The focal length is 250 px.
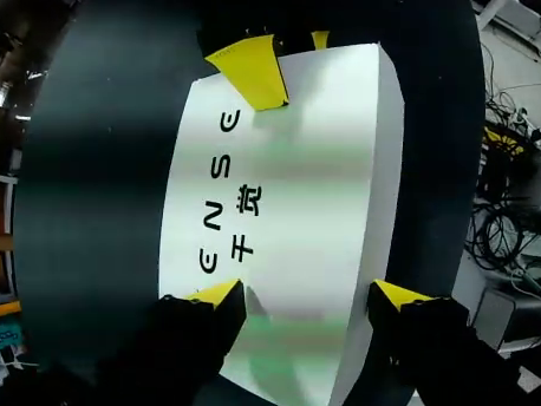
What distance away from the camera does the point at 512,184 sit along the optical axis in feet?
2.090

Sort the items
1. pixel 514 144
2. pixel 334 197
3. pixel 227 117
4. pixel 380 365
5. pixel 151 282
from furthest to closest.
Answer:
1. pixel 514 144
2. pixel 151 282
3. pixel 380 365
4. pixel 227 117
5. pixel 334 197

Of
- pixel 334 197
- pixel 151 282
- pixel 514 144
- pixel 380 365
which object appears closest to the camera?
pixel 334 197

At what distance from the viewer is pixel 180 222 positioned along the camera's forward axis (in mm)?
161

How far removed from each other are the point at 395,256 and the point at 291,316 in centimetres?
11.2

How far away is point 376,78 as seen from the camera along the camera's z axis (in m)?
0.093

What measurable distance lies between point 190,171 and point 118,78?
0.201 metres

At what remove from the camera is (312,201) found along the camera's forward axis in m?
0.102

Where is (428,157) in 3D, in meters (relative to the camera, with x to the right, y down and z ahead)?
(0.126, -0.036, 0.169)

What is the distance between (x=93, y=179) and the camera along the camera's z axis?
0.766ft

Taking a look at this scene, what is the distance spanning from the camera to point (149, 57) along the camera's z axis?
0.226 metres

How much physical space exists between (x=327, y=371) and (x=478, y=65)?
294 mm

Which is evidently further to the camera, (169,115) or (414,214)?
(169,115)

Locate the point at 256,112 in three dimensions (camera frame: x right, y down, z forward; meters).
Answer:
(-0.009, -0.050, 0.133)

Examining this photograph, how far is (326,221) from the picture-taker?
0.098m

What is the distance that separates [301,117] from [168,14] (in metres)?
0.269

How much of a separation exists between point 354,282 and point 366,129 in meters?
0.063

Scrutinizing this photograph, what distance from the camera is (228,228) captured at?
126 millimetres

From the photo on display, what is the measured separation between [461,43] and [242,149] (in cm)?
25.1

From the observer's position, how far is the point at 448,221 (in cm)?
16.5

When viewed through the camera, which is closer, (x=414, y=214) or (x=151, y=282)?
(x=414, y=214)

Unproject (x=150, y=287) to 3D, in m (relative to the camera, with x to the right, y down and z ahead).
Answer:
(-0.118, 0.081, 0.213)

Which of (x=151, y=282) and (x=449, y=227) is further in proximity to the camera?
(x=151, y=282)
